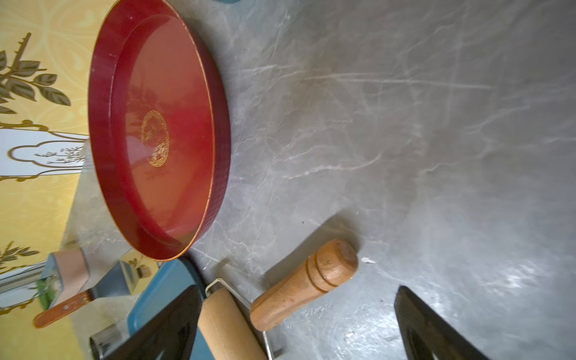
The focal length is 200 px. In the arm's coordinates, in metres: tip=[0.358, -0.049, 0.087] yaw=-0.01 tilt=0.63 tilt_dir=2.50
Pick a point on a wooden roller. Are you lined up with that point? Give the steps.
Wooden roller: pixel (328, 268)
Where the gripper would land if it went straight down: (335, 250)
Error right in the picture ≈ -0.003 m
Error up in the picture ≈ -0.013 m
Picture right, in the arm's axes = (cos(yaw), sin(yaw)) = (cos(-0.01), sin(-0.01)) = (1.000, -0.010)
Picture up, in the arm's axes = (-sin(yaw), cos(yaw)) = (0.010, 1.000)
Move = error right × picture right + error up × picture up = -0.003 × (1.000, -0.010) + (-0.013) × (0.010, 1.000) = (-0.003, -0.013) m
Target = tip + move = (0.358, -0.049) + (-0.003, -0.013) = (0.355, -0.062) m
Length of the move = √((-0.003)² + (-0.013)²) = 0.013 m
Lined up (within 0.02 m)? 0.013 < 0.02, so yes
